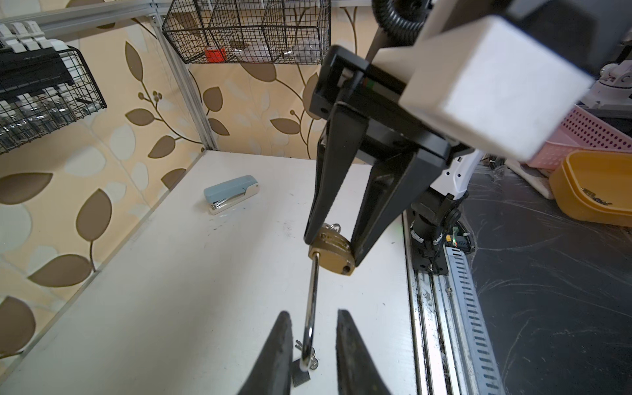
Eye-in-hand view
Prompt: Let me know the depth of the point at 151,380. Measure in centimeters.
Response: ~37.6cm

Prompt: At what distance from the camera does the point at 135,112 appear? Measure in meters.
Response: ~0.602m

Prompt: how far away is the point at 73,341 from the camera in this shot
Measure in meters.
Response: ~0.424m

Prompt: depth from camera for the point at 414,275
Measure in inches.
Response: ~18.7in

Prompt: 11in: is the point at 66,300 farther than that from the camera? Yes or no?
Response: yes

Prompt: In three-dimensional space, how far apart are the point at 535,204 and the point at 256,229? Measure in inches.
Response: ~29.3in

